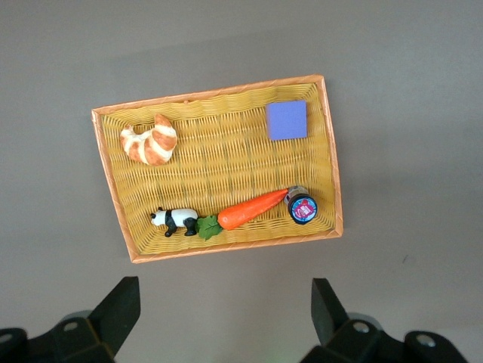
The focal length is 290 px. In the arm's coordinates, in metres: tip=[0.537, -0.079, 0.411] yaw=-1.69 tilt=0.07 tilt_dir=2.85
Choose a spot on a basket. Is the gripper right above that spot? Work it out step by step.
Basket: pixel (225, 162)
Spot straight below the gripper: (241, 183)
Offset right in the image ≈ -0.030 m
Offset up in the image ≈ 0.040 m
Image right, in the arm's axes = (cos(yaw), sin(yaw)) = (cos(-1.69), sin(-1.69)) = (-0.119, -0.993)
Image up, in the arm's axes = (-sin(yaw), cos(yaw)) = (0.993, -0.119)
Move = offset right · image right + offset up · image up = -0.030 · (-0.119, -0.993) + 0.040 · (0.993, -0.119) = (0.043, 0.025) m
Goal = tip + move = (0.537, -0.079) + (0.043, 0.025) = (0.580, -0.054) m
Length of the move = √(0.043² + 0.025²) = 0.050 m
Lined up (within 0.02 m)? 0.050 ≥ 0.02, so no
